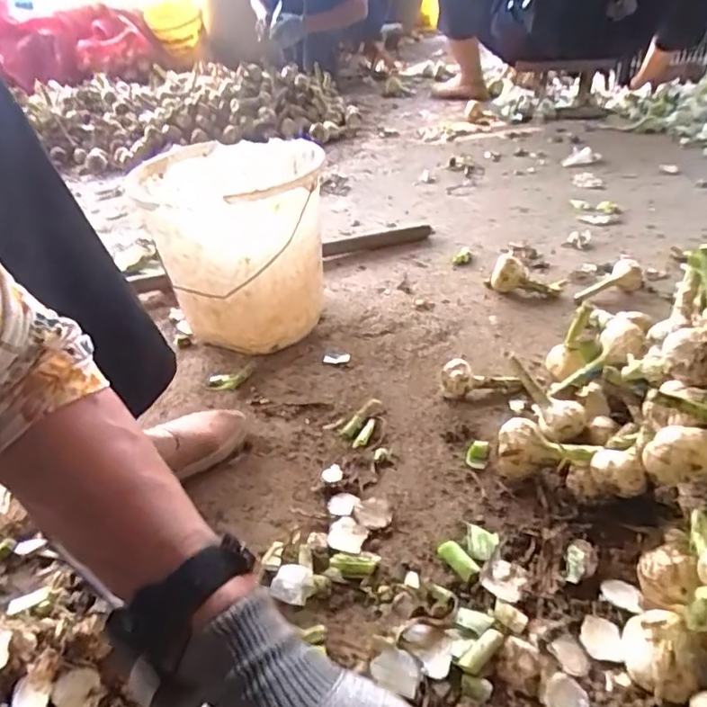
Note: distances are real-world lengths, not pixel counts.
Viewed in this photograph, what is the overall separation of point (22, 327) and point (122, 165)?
1.520 metres

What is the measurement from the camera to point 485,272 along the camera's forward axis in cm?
99.7

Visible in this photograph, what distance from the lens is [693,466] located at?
0.480 meters

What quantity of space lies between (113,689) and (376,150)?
1.449 metres

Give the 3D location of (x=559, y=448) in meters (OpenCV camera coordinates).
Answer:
(0.209, 0.096, 0.574)

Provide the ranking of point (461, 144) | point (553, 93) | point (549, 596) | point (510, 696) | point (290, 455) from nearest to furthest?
1. point (510, 696)
2. point (549, 596)
3. point (290, 455)
4. point (461, 144)
5. point (553, 93)

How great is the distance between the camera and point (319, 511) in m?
0.603

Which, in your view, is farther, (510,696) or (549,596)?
(549,596)

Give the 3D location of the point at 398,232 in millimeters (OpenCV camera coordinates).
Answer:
(91, -242, 1135)

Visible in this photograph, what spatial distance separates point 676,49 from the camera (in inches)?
65.06

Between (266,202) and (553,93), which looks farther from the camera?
(553,93)

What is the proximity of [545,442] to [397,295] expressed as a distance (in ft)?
1.434

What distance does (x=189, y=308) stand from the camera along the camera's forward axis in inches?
31.30

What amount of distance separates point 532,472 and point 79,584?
17.94 inches

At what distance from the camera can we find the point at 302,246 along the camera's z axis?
2.506ft

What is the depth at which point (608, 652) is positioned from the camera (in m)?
0.461

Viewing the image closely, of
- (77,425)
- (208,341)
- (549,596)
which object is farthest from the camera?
(208,341)

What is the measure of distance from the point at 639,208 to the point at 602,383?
0.680 metres

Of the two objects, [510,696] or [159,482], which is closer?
[159,482]

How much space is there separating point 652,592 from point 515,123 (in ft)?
4.820

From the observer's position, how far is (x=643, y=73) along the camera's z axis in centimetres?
178.5

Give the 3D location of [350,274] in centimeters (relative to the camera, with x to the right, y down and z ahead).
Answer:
(-0.6, -14.3, 103.2)

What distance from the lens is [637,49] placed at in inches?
65.28
